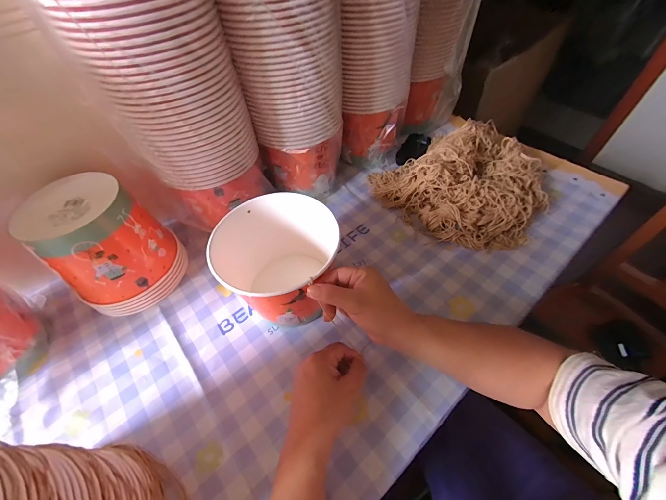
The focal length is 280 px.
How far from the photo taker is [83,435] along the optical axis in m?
0.35

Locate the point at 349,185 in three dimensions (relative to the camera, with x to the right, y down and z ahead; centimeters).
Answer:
(3.5, -14.0, 61.9)

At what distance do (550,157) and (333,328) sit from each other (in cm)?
61.9

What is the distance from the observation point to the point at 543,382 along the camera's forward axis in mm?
313

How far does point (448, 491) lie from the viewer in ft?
1.51

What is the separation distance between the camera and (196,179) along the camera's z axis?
41.2 cm

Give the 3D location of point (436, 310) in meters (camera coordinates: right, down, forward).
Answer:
(0.155, 0.091, 0.426)

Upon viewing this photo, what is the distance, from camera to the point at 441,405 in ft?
1.15

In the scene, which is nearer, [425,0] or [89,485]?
[89,485]

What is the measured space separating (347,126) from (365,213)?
0.574 ft

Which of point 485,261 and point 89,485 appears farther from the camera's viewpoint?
point 485,261

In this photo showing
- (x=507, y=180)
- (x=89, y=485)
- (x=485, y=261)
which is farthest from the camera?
(x=507, y=180)

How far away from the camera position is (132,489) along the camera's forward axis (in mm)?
286

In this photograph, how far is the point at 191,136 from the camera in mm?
364

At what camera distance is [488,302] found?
0.43m

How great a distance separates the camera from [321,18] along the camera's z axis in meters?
0.36

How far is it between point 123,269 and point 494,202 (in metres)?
0.58

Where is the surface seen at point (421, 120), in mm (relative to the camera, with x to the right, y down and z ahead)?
(208, -306, 671)

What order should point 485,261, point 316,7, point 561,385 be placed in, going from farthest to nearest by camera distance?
point 485,261 > point 316,7 > point 561,385

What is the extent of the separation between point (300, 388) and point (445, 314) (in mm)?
241

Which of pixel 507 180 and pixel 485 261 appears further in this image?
pixel 507 180

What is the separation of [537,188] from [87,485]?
0.72 metres

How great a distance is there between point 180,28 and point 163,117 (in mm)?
95
